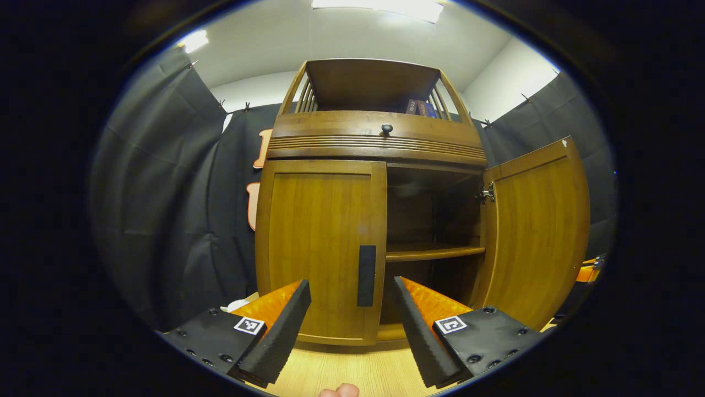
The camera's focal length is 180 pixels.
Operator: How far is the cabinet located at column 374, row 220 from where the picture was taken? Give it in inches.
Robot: around 13.9in
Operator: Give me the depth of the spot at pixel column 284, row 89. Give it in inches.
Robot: around 45.1in
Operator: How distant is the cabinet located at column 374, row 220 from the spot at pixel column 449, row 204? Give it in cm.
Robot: around 38.9cm
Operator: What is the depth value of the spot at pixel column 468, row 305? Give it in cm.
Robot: around 33.0cm
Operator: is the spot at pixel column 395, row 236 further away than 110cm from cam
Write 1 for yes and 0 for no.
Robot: 0
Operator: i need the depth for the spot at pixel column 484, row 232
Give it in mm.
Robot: around 350mm
